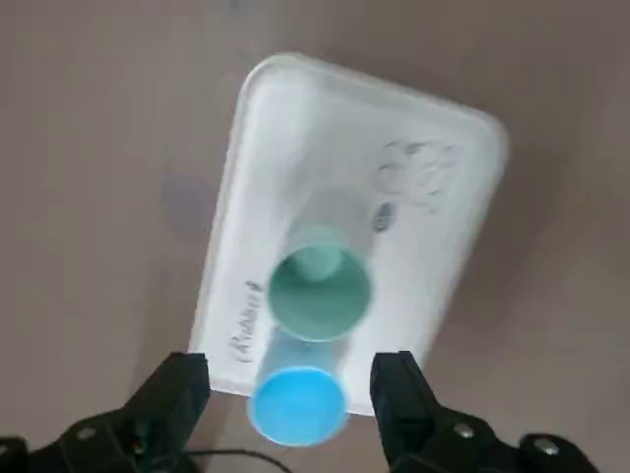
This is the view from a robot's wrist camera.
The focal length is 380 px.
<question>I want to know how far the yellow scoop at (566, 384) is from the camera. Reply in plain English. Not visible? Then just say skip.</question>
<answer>skip</answer>
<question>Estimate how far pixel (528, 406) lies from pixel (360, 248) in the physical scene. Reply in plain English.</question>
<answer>Close to 27.1 cm.</answer>
